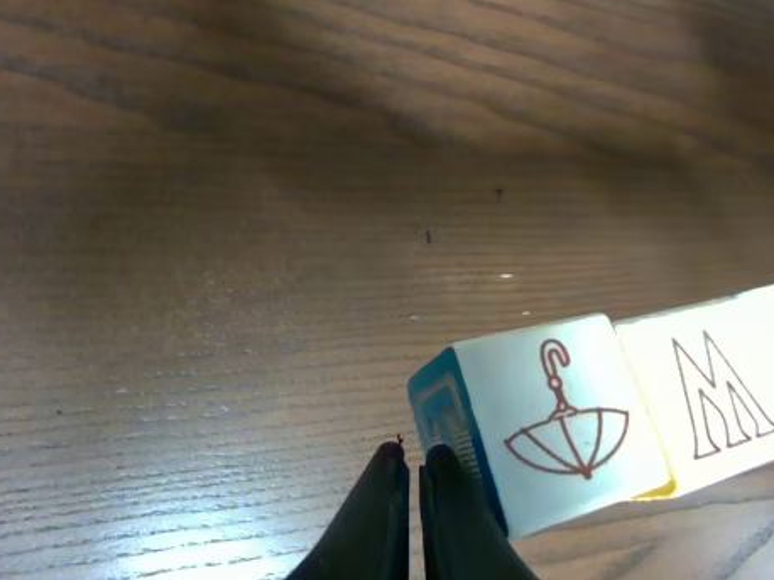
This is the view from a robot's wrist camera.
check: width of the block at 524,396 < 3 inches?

yes

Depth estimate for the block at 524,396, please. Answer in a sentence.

It's 3.5 inches away.

